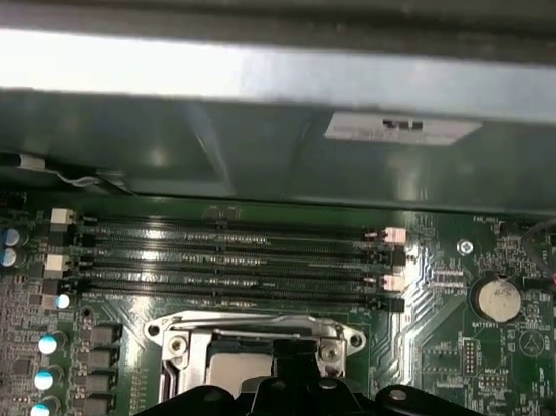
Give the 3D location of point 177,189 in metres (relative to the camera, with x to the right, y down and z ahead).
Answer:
(-0.048, -0.009, 0.190)

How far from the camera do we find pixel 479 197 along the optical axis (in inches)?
6.31

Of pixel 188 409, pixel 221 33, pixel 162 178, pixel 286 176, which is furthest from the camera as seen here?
pixel 162 178

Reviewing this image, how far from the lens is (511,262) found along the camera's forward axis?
19.7 centimetres

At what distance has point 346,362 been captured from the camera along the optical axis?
18.7 centimetres

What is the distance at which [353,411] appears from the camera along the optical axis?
0.329 ft

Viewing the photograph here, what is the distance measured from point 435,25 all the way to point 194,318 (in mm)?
166

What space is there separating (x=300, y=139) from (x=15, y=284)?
6.41 inches

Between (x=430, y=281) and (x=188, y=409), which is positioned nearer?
(x=188, y=409)

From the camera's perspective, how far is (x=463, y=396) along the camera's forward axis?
0.188 m

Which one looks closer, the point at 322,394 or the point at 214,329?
the point at 322,394

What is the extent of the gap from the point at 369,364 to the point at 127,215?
0.133 metres

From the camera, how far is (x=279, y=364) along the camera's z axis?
0.134 m

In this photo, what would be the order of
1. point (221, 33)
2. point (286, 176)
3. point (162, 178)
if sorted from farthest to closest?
1. point (162, 178)
2. point (286, 176)
3. point (221, 33)

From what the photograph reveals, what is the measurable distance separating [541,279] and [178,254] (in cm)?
17.3

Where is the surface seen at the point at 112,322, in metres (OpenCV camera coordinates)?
(-0.077, 0.053, 0.184)

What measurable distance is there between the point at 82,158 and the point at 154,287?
0.227 feet

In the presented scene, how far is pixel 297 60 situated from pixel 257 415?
81 millimetres

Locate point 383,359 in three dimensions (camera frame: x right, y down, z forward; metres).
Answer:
(0.049, 0.071, 0.188)

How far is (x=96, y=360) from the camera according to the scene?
175 millimetres

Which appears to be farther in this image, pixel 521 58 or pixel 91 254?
pixel 91 254

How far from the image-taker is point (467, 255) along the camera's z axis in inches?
7.71

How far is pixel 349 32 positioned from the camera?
4.7cm
